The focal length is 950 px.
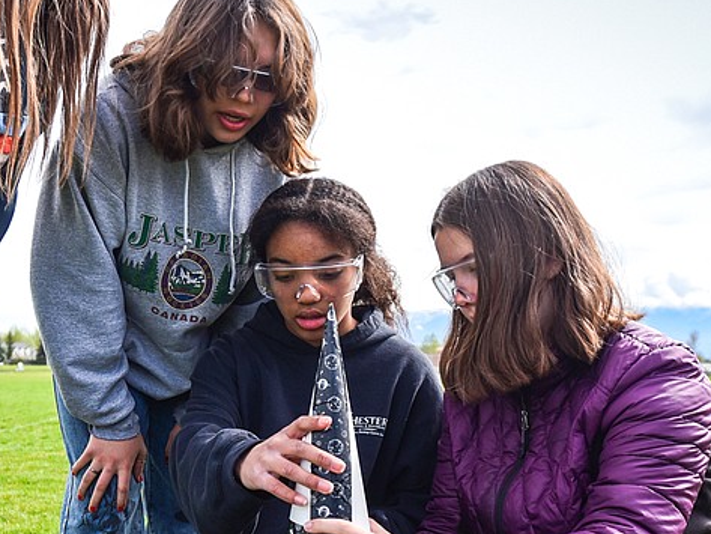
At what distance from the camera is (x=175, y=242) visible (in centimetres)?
264

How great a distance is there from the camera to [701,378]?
2.10 m

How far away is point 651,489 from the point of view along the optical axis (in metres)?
1.89

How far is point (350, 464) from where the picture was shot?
1.78m

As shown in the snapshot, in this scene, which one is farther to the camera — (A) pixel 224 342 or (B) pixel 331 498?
(A) pixel 224 342

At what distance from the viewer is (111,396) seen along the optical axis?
2.53 meters

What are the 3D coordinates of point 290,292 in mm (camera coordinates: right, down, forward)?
(-169, 68, 2446)

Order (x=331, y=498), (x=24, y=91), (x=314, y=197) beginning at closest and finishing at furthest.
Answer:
(x=331, y=498), (x=24, y=91), (x=314, y=197)

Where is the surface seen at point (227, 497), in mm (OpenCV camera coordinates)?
(-287, 516, 2069)

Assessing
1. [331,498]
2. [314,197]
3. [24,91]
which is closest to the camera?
[331,498]

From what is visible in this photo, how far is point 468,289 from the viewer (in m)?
2.23

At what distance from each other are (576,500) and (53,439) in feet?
36.2

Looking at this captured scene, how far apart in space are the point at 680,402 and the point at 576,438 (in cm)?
22

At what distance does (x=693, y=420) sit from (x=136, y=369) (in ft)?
4.92

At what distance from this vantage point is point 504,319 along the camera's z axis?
2.13 m

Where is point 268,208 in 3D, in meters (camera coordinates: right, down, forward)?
(-0.23, -0.15, 2.50)

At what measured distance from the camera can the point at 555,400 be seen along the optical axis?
2152mm

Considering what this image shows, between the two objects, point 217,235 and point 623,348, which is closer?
point 623,348

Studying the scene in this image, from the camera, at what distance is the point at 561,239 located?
2.14m

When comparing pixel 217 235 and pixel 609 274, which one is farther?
pixel 217 235

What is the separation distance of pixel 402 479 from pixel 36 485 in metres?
6.72

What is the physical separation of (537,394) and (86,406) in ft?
3.89

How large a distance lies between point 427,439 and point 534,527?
1.53 ft
